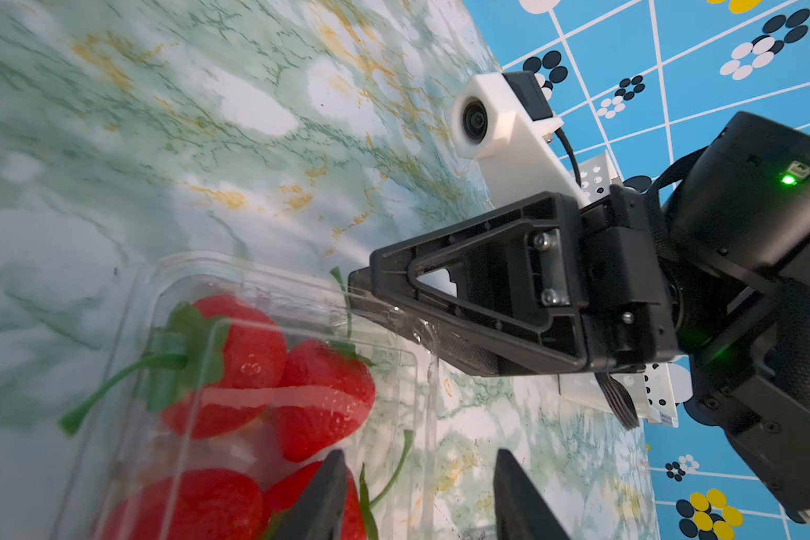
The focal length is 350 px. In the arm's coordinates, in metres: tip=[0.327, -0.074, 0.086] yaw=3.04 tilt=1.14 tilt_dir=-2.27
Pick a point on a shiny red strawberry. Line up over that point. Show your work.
Shiny red strawberry: at (308, 429)
Spot straight below the gripper: (292, 456)
Gap right in the picture ≈ 0.001 m
Gap up in the picture ≈ 0.008 m
Picture right, in the arm's axes = (cos(yaw), sin(yaw)) = (cos(3.04), sin(3.04)) = (-0.995, 0.101)
Picture up, in the arm's axes = (-sin(yaw), cos(yaw)) = (-0.101, -0.995)
Move = gap right × picture right + gap up × picture up = 0.001 × (-0.995, 0.101) + 0.008 × (-0.101, -0.995) = (-0.002, -0.008) m
Goal = tip + move = (0.327, -0.074) + (-0.002, -0.008) = (0.325, -0.082) m
Distance to move = √((-0.002)² + (-0.008)²) = 0.008 m
Already lined up (within 0.02 m)? 0.008 < 0.02, so yes
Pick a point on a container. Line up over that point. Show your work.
Container: at (134, 466)
Spot straight below the gripper: (292, 456)
Gap right in the picture ≈ -0.043 m
Gap up in the picture ≈ -0.001 m
Picture right, in the arm's axes = (cos(yaw), sin(yaw)) = (cos(3.04), sin(3.04)) = (-0.995, 0.101)
Picture up, in the arm's axes = (-sin(yaw), cos(yaw)) = (-0.101, -0.995)
Move = gap right × picture right + gap up × picture up = -0.043 × (-0.995, 0.101) + (-0.001) × (-0.101, -0.995) = (0.043, -0.003) m
Goal = tip + move = (0.327, -0.074) + (0.043, -0.003) = (0.370, -0.077) m
Distance to move = √(0.043² + (-0.003)²) = 0.043 m
Already lined up (within 0.02 m)? 0.043 ≥ 0.02, so no
